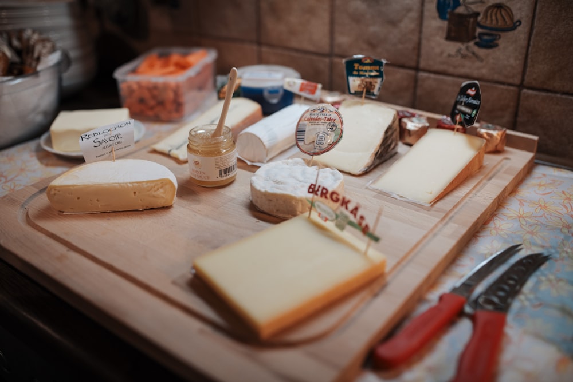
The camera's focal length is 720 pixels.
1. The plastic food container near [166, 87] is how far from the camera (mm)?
It's about 991 millimetres away.
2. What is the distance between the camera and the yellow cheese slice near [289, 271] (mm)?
I'd say 639 millimetres.
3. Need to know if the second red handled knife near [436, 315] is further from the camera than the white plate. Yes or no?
No.
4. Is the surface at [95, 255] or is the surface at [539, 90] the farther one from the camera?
The surface at [539, 90] is the farther one.
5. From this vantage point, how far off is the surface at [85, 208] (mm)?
That's 762 millimetres.
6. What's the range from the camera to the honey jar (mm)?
Depth: 793 millimetres.
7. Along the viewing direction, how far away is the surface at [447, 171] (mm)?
802 millimetres from the camera.
